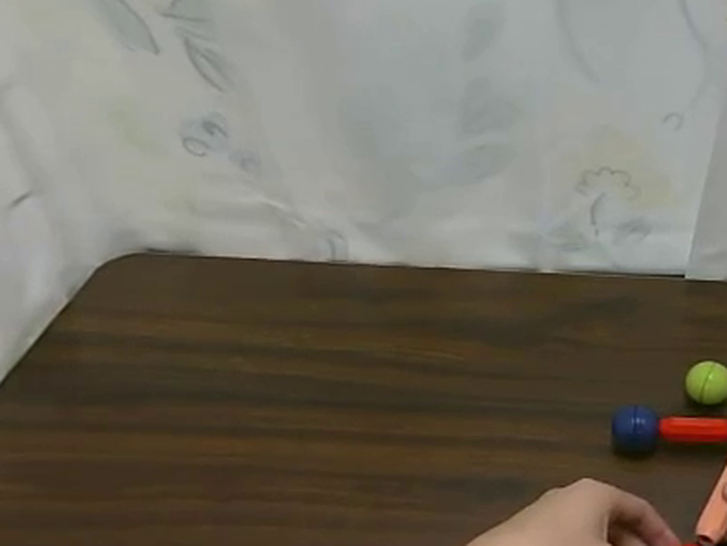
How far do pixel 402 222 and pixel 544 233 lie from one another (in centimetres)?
11.5

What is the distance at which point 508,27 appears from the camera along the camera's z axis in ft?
1.959

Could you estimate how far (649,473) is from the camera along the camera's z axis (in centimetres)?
56.1

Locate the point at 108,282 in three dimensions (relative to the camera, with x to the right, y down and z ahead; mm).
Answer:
(-190, 9, 818)

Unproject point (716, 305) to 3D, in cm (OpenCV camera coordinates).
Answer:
(28.4, 3.0, 67.8)

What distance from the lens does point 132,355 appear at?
738 millimetres

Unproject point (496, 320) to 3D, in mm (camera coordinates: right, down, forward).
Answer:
(102, 43, 711)

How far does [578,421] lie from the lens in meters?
0.609

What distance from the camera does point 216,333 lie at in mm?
744

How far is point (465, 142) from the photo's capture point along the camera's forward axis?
667 mm

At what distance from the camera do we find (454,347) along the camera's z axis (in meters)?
0.691

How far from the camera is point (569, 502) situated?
446 millimetres

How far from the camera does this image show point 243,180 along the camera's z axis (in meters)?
0.757
